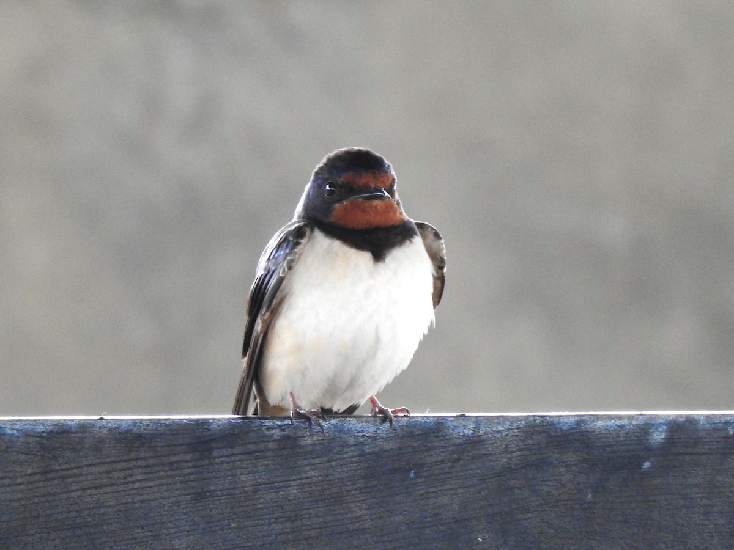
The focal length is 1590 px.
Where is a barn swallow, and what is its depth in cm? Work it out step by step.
Position in the image: (339, 294)
Endpoints: (290, 418), (388, 162)
Span in pixels = √((388 − 290)² + (418 − 162)²) = 274 px
Real span ≈ 9.8 cm
Depth = focal length × real span / span in pixels = 1590 × 9.8 / 274 = 56.9 cm
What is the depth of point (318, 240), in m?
0.572
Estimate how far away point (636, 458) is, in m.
0.421
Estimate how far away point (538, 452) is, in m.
0.420
